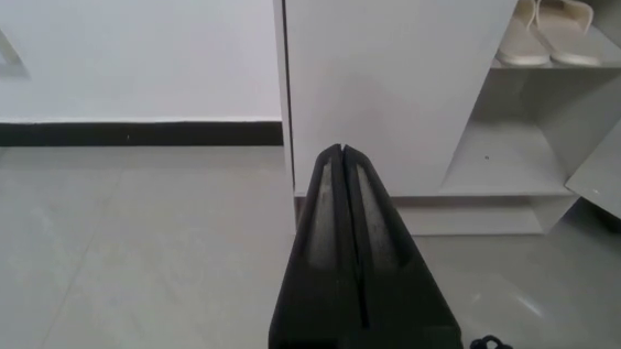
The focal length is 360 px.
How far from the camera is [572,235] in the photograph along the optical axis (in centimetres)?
78.2

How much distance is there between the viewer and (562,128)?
2.277 feet

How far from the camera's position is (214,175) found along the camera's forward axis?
849 mm

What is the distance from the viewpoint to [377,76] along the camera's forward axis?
1.520ft

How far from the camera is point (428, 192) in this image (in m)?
0.647

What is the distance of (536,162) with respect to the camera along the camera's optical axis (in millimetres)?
705

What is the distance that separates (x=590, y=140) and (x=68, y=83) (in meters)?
1.045

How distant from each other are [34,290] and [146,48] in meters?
0.517

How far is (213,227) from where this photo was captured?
766 mm

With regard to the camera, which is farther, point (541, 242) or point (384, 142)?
point (541, 242)

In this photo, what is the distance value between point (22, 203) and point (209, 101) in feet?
1.563

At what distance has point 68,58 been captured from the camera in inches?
29.09

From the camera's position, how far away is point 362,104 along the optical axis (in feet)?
1.623

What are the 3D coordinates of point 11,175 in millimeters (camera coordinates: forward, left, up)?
(842, 713, -3)

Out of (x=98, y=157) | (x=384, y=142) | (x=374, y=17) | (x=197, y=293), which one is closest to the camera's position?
(x=374, y=17)

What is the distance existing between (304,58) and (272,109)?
402mm

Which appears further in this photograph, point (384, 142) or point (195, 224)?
point (195, 224)

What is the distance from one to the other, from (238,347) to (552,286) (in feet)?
2.040

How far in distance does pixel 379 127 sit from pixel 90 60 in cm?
62.4

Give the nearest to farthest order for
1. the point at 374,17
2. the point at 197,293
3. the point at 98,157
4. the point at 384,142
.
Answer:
the point at 374,17 < the point at 384,142 < the point at 197,293 < the point at 98,157

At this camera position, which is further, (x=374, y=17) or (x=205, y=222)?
(x=205, y=222)

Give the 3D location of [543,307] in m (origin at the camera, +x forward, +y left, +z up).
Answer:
(0.685, -0.449, -0.258)

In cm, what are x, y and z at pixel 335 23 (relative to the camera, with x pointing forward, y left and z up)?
(41.0, -2.7, 17.3)
